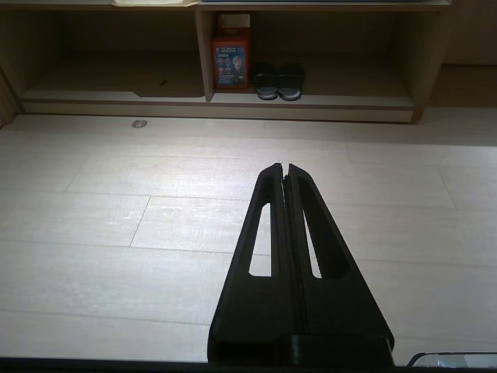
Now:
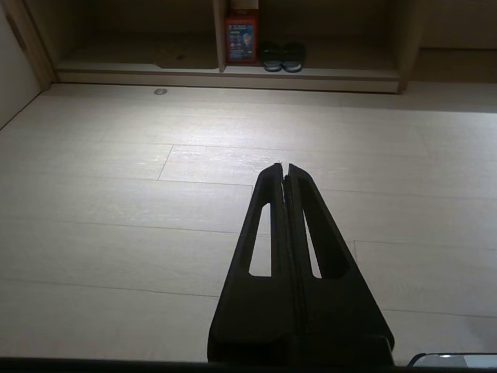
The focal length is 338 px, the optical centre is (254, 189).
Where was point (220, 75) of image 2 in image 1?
[207, 105]
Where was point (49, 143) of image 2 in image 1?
[5, 194]
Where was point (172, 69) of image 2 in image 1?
[152, 98]
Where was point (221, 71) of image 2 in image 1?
[208, 99]
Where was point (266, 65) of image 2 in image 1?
[260, 92]
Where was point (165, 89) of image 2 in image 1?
[144, 121]
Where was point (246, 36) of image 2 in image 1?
[236, 60]
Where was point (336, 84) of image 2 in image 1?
[340, 113]
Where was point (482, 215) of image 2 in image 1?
out of view
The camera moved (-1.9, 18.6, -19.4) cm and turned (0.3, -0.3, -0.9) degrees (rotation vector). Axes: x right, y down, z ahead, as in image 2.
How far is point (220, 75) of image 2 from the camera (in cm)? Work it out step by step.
Same point in image 1: (207, 105)
Lens distortion: small
Without the rotation = (207, 105) rotated by (-0.3, 0.3, 0.9) degrees = (210, 106)
Parallax in y = 106 - 75 = 31 px
Pixels from centre = 106 - 189 = -83 px
Depth = (focal length * move down - pixels from centre * move ahead) / parallax = (338 * 18.6 - (-83) * (-19.4)) / 31 = (6286.8 - 1610.2) / 31 = 4676.6 / 31 = 150.9 cm
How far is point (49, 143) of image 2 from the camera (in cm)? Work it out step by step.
Same point in image 1: (5, 194)
Lens distortion: small
Without the rotation = (5, 194) rotated by (-0.3, 0.3, 0.9) degrees = (8, 192)
Parallax in y = 192 - 143 = 49 px
Pixels from centre = 192 - 189 = 3 px
Depth = (focal length * move down - pixels from centre * move ahead) / parallax = (338 * 18.6 - 3 * (-19.4)) / 49 = (6286.8 - (-58.2)) / 49 = 6345 / 49 = 129.5 cm
